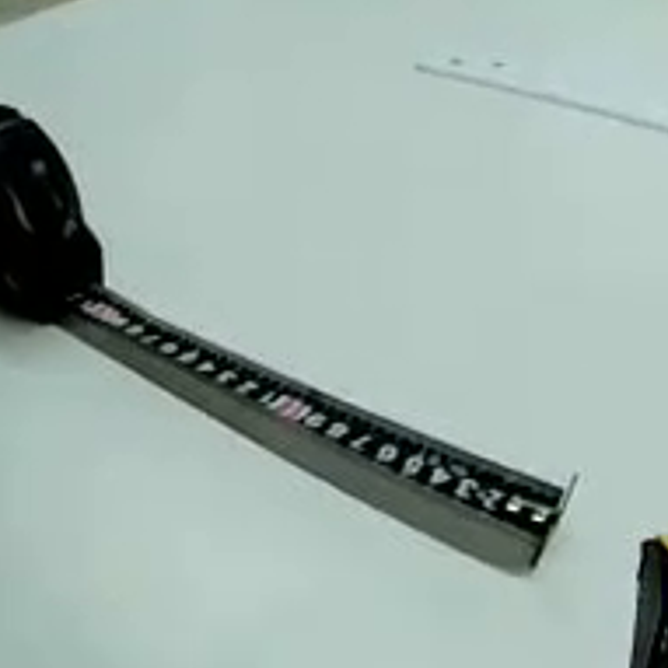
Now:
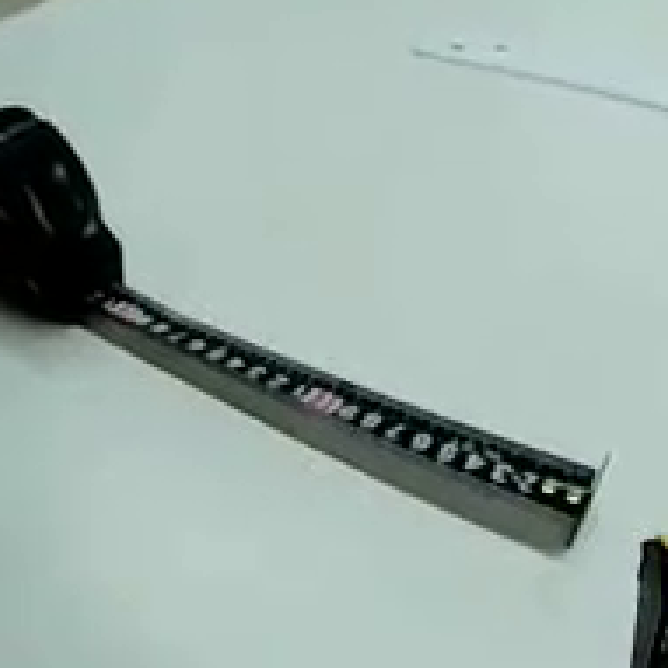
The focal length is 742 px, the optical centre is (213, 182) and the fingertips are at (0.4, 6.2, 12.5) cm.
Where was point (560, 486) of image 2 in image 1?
[525, 505]
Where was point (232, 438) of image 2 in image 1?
[205, 445]
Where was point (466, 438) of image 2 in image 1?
[433, 452]
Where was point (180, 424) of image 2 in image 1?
[155, 429]
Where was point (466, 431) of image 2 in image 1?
[434, 445]
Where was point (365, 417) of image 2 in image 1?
[332, 427]
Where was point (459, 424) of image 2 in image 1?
[427, 438]
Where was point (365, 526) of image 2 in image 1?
[337, 537]
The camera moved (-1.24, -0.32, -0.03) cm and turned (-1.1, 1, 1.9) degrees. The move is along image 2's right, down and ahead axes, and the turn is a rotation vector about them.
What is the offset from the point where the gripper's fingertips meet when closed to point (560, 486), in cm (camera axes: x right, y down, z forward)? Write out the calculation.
In image 1: (525, 505)
Lens distortion: too large to triangulate
Depth by eye ≈ 20.2 cm
Right of the camera ≈ 10.9 cm
Down from the camera ≈ 9.6 cm
Offset = (right, down, depth) − fingertips = (10.9, 9.6, 20.2) − (0.4, 6.2, 12.5) = (10.5, 3.4, 7.7) cm
Would the fingertips close on that exact spot? no
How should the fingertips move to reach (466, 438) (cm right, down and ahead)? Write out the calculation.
In image 1: (433, 452)
Lens distortion: too large to triangulate
Depth by eye ≈ 22.8 cm
Right of the camera ≈ 8.5 cm
Down from the camera ≈ 8.6 cm
Offset = (right, down, depth) − fingertips = (8.5, 8.6, 22.8) − (0.4, 6.2, 12.5) = (8.1, 2.4, 10.3) cm
Would the fingertips close on that exact spot? no
